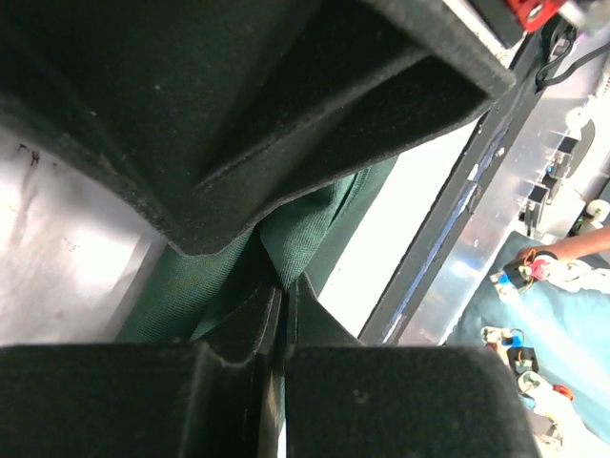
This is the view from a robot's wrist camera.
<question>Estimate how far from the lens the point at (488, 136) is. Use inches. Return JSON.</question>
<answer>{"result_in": 13.3}</answer>
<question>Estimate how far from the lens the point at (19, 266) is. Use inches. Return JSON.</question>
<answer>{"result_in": 3.3}</answer>
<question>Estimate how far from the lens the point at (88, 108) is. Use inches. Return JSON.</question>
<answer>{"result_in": 1.6}</answer>
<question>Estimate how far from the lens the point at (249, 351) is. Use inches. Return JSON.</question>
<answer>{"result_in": 2.9}</answer>
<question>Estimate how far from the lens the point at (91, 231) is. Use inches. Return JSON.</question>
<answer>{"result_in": 3.7}</answer>
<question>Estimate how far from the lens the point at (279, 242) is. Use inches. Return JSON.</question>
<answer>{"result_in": 4.7}</answer>
